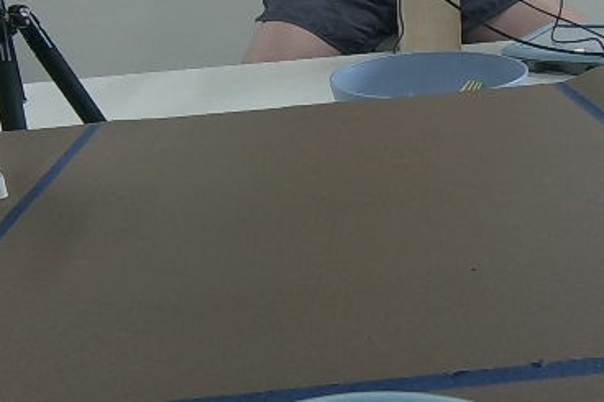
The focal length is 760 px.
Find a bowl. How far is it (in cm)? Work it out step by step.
Pixel: (396, 74)
Opposite edges: (330, 81), (526, 64)
Size in the image = sqrt((526 - 330)^2 + (81 - 64)^2) = 197 px
True size: about 19.7 cm
Depth = focal length * true size / size in the image = 760 * 19.7 / 197 = 76.0 cm
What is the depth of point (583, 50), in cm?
106.8
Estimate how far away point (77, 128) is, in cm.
63.8
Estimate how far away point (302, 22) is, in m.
1.42
